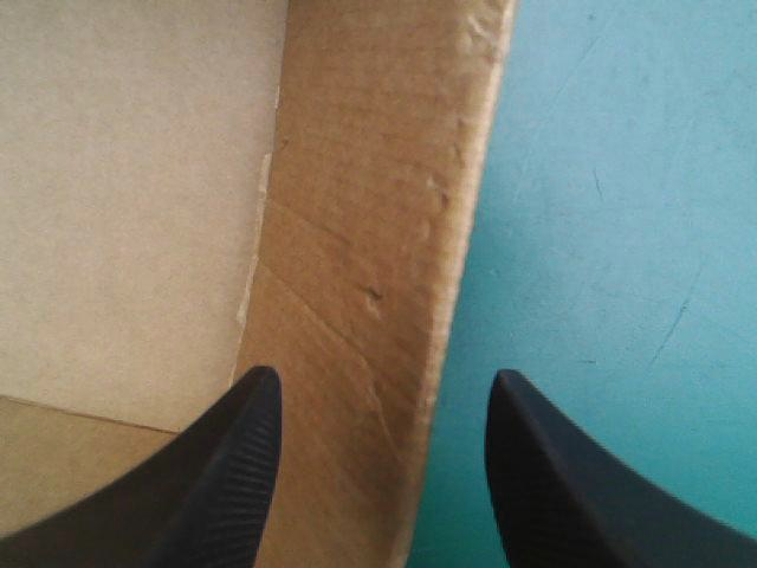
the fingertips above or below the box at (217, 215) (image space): below
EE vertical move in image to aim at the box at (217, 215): up
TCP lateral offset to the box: 60mm left
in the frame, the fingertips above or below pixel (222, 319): below
